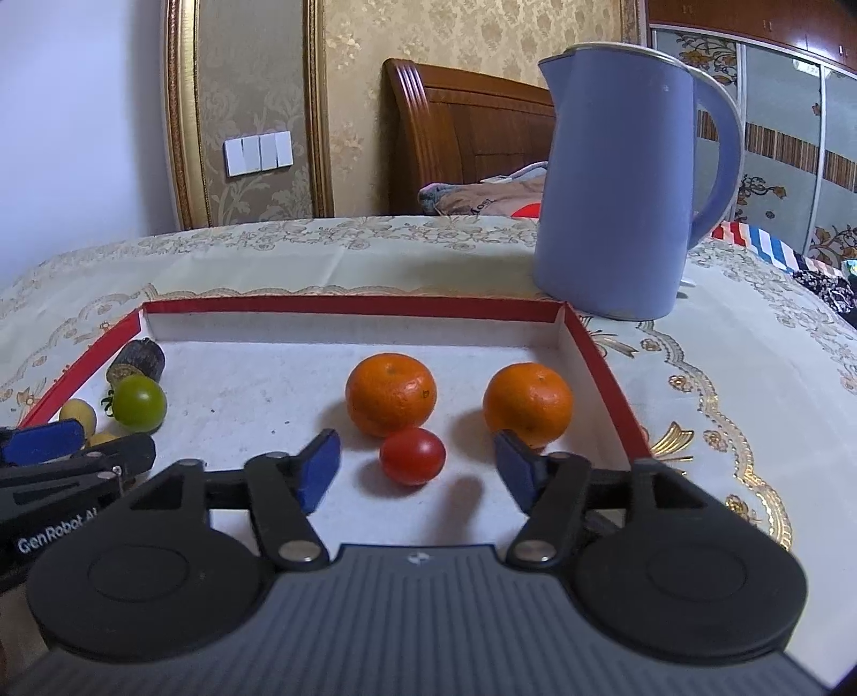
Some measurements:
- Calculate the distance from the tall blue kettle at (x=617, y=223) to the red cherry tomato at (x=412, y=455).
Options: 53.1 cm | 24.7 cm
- 24.7 cm
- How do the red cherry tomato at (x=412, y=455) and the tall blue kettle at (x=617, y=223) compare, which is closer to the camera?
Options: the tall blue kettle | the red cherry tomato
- the red cherry tomato
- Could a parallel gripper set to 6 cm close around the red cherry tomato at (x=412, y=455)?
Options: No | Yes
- Yes
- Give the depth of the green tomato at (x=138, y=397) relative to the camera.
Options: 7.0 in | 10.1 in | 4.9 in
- 7.0 in
